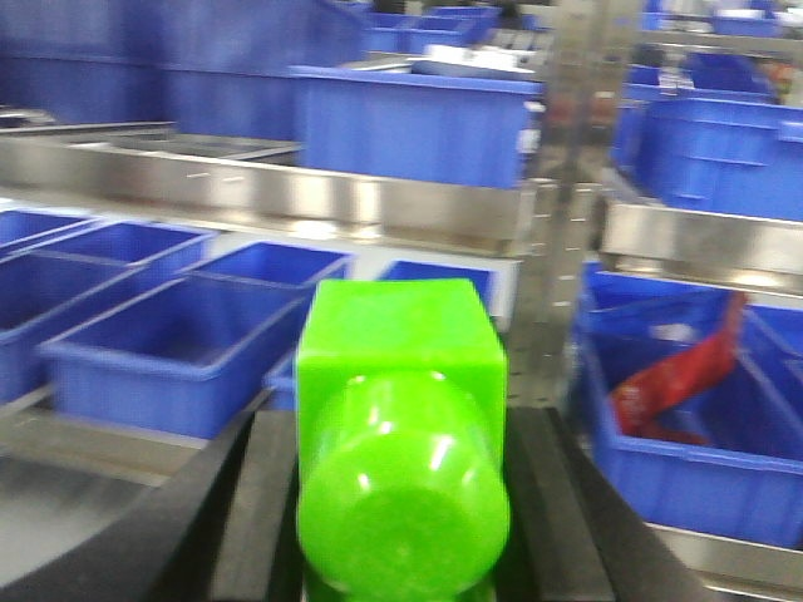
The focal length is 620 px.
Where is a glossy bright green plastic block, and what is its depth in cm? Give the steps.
Location: (403, 364)
Edge pixels: (298, 441), (504, 439)
Span in pixels = √((504 - 298)² + (441 - 439)²) = 206 px
Actual span ≈ 3.2 cm
Depth = focal length × actual span / span in pixels = 620 × 3.2 / 206 = 9.6 cm
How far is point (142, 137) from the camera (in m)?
1.380
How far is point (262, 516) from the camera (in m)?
0.092
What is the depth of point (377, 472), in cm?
8.3
